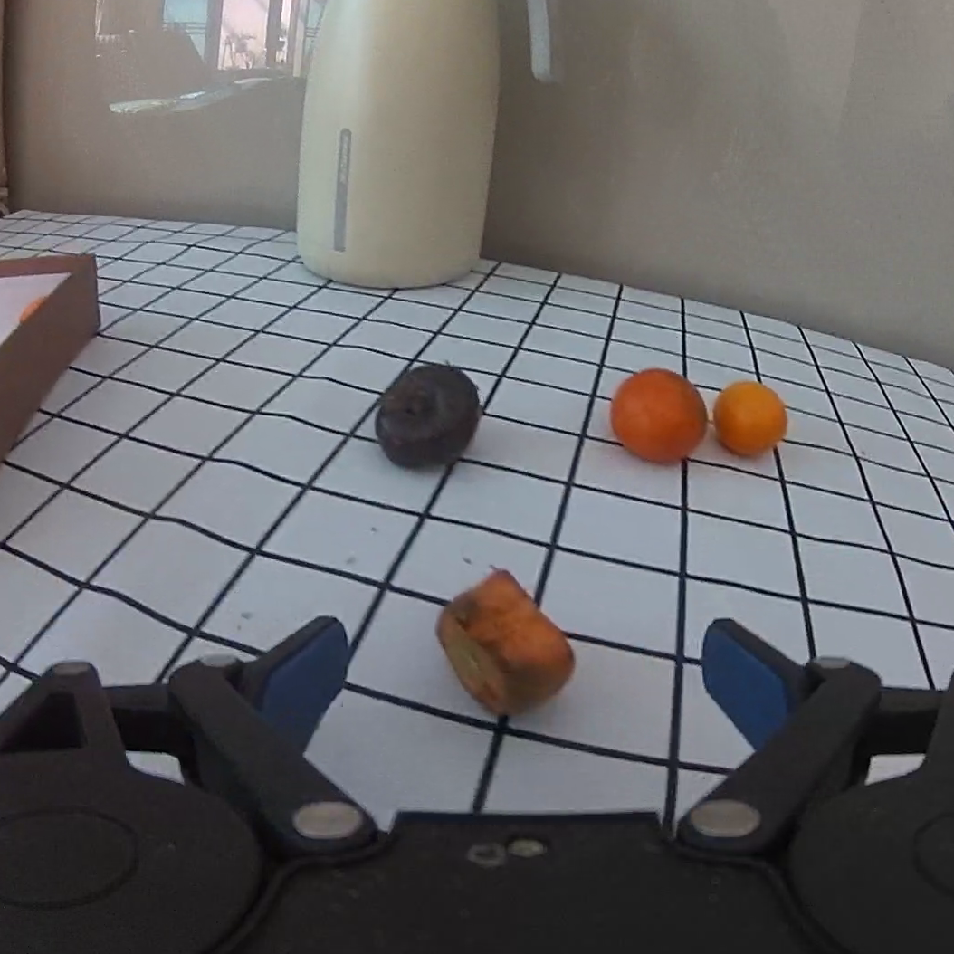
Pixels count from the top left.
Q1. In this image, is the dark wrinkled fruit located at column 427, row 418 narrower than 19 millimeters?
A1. No

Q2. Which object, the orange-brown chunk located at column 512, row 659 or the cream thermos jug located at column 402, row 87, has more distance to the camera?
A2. The cream thermos jug

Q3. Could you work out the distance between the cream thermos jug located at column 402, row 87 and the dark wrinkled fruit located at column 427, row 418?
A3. Approximately 238 millimeters

